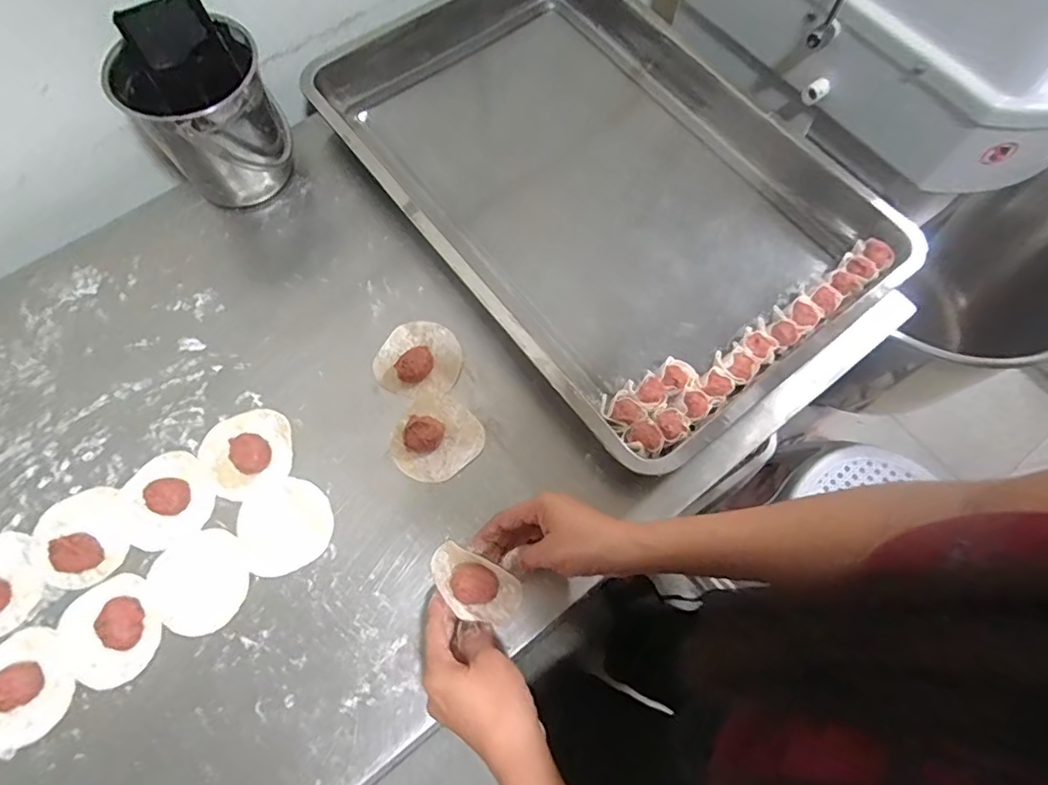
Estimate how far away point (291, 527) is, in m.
0.495
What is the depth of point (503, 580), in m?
0.460
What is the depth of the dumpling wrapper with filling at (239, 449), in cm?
51.3
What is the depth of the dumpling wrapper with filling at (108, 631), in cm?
45.9
